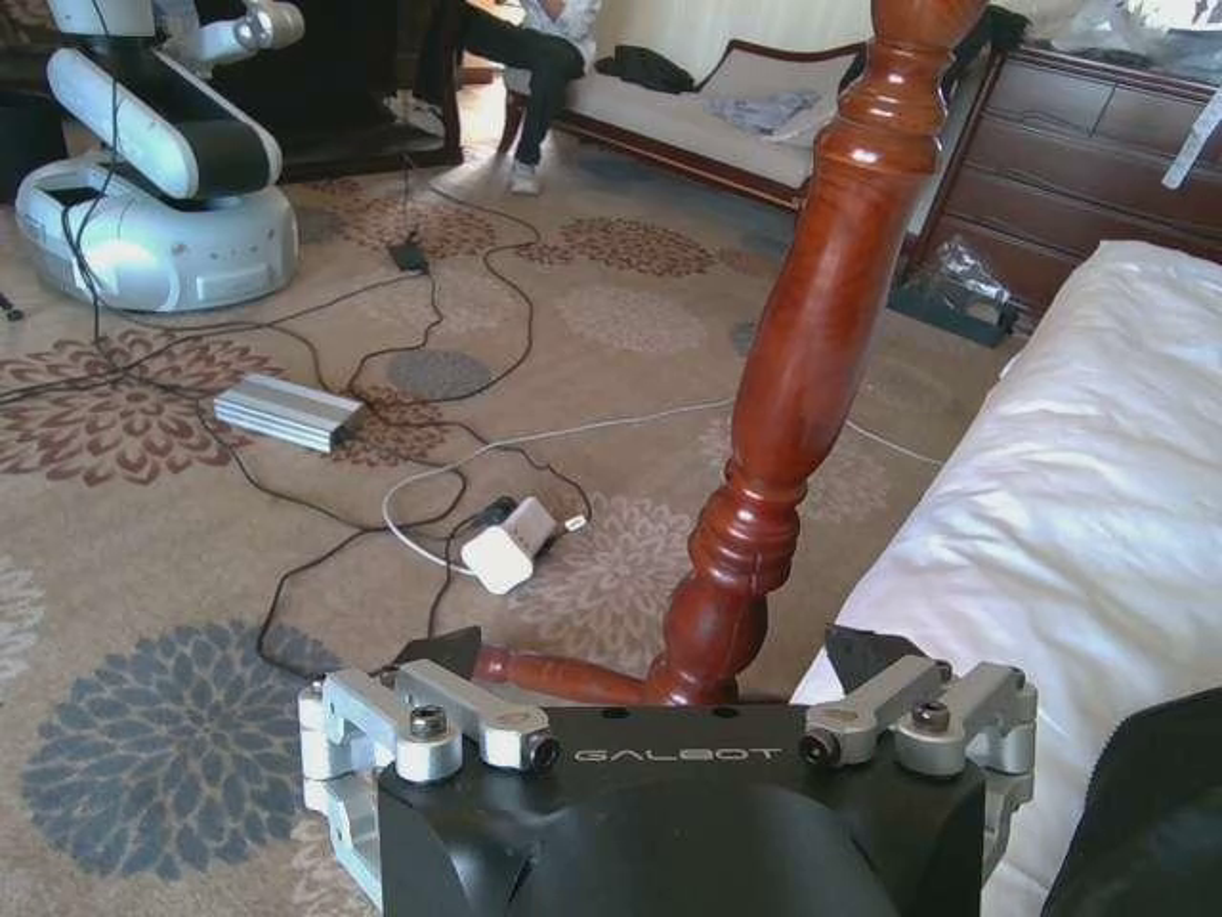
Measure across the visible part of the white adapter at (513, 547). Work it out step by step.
Actual size ≈ 9.3 cm
Endpoints: (498, 526), (532, 572)
Size in the image = √((532 − 498)² + (572 − 526)²) = 57 px
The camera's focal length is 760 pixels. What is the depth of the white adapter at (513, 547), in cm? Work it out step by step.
Distance from the camera = focal length × actual size / size in the image = 760 × 9.3 / 57 = 124.0 cm
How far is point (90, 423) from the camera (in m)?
1.415
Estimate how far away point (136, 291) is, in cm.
170.6
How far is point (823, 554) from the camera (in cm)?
151.6
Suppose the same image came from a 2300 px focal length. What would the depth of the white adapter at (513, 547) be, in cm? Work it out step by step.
Distance from the camera = focal length × actual size / size in the image = 2300 × 9.3 / 57 = 375.3 cm
